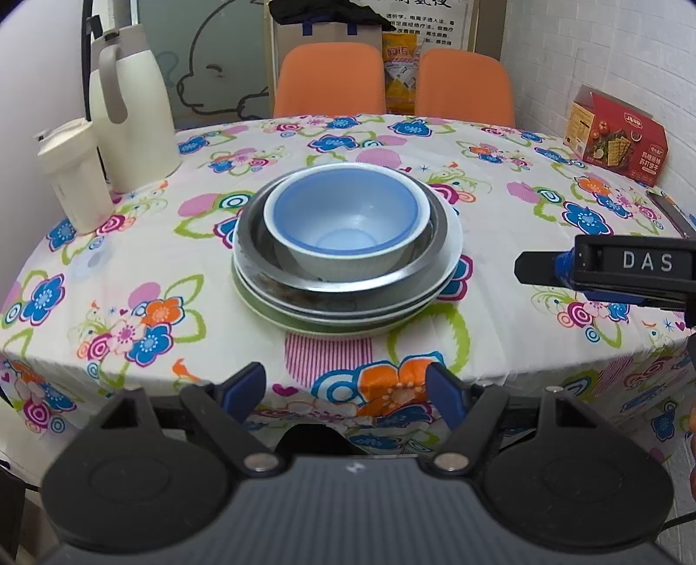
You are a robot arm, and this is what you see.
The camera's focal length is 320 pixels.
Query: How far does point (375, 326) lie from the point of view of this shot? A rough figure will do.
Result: 20 cm
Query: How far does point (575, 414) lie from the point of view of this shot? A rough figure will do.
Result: 7 cm
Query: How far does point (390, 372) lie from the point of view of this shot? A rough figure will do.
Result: 21 cm
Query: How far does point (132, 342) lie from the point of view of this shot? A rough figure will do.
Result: 21 cm
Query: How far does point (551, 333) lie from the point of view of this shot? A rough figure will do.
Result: 23 cm
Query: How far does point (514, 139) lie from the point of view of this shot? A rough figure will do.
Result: 56 cm
